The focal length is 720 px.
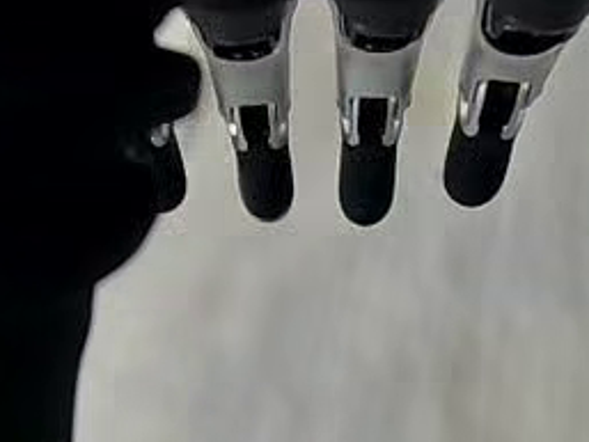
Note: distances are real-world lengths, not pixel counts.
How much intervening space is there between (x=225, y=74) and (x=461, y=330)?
869 mm

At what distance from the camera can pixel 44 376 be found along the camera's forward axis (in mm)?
63

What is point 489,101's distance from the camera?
14.1cm

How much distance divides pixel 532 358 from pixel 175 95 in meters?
0.905

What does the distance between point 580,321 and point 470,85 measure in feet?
2.667

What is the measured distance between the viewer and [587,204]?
951 millimetres

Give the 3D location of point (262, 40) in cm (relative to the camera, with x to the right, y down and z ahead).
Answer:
(-0.7, -4.0, 17.8)

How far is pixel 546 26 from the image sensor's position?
9.9cm

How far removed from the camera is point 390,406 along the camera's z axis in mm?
1027

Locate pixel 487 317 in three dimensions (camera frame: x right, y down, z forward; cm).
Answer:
(26.3, 13.0, 97.9)

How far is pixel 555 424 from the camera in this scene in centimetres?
82.3

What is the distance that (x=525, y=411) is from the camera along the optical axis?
2.827 feet

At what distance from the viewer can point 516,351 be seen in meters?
0.915

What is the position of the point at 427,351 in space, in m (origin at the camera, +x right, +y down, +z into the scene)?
(0.192, 0.186, 1.024)

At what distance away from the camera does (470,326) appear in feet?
3.257
